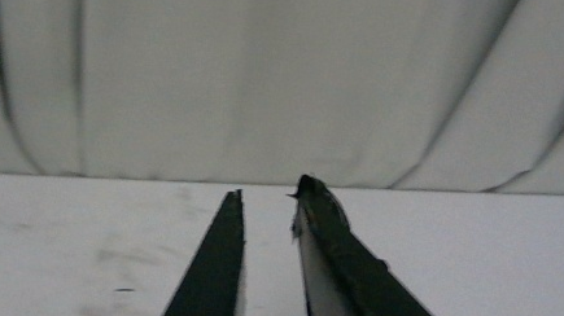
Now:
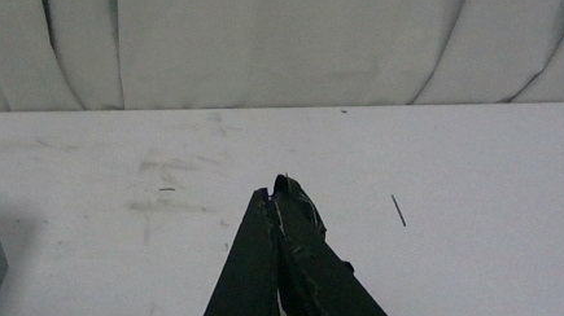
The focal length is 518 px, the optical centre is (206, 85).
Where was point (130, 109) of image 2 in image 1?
[92, 177]
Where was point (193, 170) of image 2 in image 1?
[155, 264]
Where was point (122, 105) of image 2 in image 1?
[83, 172]
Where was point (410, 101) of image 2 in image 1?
[389, 186]
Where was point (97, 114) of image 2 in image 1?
[55, 182]
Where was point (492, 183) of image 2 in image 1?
[472, 298]
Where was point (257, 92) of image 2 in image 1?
[231, 171]
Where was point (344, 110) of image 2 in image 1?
hidden
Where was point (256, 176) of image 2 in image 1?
hidden
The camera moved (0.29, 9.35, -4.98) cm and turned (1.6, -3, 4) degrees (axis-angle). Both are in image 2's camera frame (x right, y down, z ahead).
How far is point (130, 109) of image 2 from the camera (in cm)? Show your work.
Match in image 1: (92, 177)
Lens distortion: small
With the camera's turn undone = (92, 177) rotated by (-1.6, 3, -4) degrees = (127, 198)
Disparity in y = 198 - 109 = 89 px
Pixels from centre = 198 - 85 = 113 px
Depth = (focal length * move down - pixels from centre * move ahead) / disparity = (518 * 9.35 - 113 * (-4.98)) / 89 = (4843.3 - (-562.74)) / 89 = 5406.04 / 89 = 60.7 cm
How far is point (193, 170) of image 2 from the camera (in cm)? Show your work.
Match in image 1: (155, 264)
Lens distortion: small
With the camera's turn undone = (155, 264) rotated by (-1.6, 3, -4) degrees = (195, 282)
Disparity in y = 282 - 170 = 112 px
Pixels from centre = 282 - 85 = 197 px
Depth = (focal length * move down - pixels from centre * move ahead) / disparity = (518 * 9.35 - 197 * (-4.98)) / 112 = (4843.3 - (-981.06)) / 112 = 5824.36 / 112 = 52.0 cm
